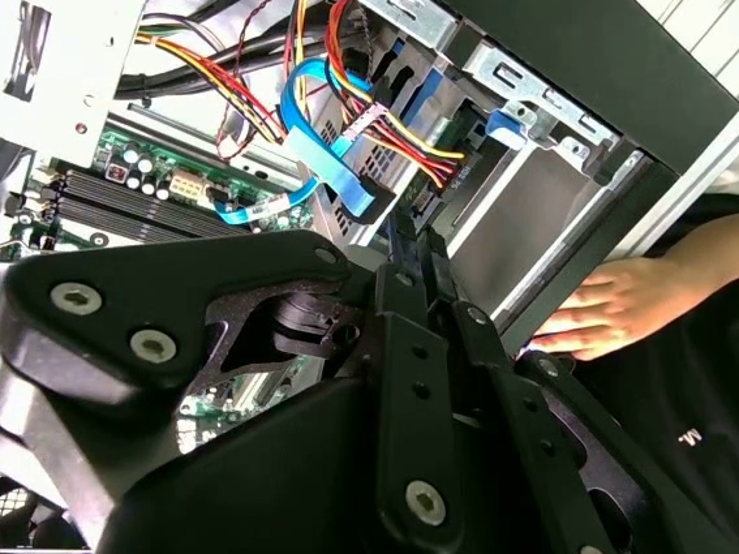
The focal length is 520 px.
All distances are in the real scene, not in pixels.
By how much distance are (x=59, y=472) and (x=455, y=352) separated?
0.079 metres

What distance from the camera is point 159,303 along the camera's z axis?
0.259 ft

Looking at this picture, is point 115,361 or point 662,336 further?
point 662,336

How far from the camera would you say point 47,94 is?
160 mm

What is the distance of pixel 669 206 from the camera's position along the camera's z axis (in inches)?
19.25

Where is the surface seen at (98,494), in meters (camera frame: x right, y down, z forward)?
(-0.033, 0.027, 0.062)

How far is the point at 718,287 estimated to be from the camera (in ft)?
1.688

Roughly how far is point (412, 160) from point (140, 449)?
180 millimetres

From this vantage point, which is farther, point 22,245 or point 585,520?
point 22,245

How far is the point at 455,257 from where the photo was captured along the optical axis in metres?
0.346

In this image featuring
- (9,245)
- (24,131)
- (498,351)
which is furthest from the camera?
(9,245)

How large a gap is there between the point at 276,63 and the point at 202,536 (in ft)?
0.809

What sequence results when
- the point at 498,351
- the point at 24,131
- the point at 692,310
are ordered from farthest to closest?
the point at 692,310 > the point at 24,131 > the point at 498,351

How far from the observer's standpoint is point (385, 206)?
16.7 cm

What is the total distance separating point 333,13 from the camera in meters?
0.197

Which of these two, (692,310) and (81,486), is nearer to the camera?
(81,486)

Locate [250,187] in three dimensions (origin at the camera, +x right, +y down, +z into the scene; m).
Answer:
(-0.082, -0.062, 0.356)

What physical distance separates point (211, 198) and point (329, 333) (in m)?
0.247

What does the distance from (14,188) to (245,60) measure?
0.180 metres

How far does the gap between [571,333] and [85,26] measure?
1.543ft

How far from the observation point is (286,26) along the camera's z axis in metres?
0.253

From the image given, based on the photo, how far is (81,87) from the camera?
16.1 centimetres

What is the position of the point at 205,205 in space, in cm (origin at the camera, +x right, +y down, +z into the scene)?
(-11.1, -4.8, 34.9)
